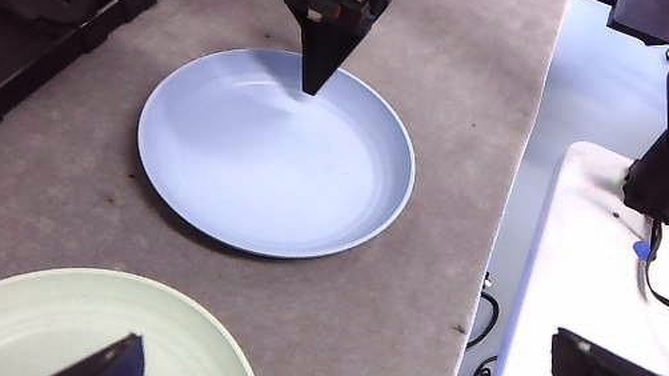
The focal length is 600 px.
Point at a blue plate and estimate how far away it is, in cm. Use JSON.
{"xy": [265, 162], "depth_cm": 45.4}
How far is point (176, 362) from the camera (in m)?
0.34
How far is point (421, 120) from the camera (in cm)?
52.2
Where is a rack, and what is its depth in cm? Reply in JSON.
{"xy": [5, 15], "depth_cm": 46.5}
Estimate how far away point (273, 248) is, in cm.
40.8
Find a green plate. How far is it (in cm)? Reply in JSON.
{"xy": [45, 348], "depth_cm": 33.7}
